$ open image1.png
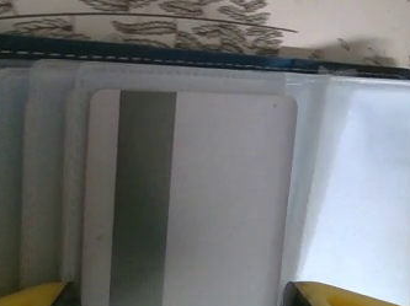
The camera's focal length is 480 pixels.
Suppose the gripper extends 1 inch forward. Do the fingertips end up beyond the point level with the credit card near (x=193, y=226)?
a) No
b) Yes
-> b) Yes
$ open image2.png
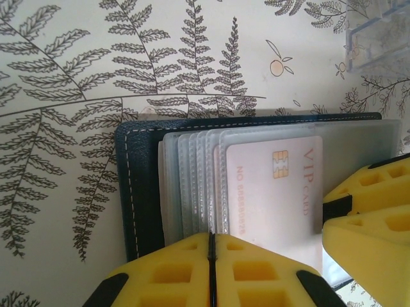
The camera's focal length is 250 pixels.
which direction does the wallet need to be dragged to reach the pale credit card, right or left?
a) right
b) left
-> b) left
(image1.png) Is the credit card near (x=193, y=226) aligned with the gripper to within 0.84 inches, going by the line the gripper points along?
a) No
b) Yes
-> b) Yes
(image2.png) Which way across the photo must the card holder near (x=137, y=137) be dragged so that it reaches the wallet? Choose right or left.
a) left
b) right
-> b) right
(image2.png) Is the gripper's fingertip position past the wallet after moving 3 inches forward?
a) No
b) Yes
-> b) Yes
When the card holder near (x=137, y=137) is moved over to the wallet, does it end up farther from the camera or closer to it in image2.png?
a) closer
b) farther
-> b) farther
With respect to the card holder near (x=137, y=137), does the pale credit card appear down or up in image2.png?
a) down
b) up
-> a) down
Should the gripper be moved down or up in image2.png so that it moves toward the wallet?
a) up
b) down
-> a) up
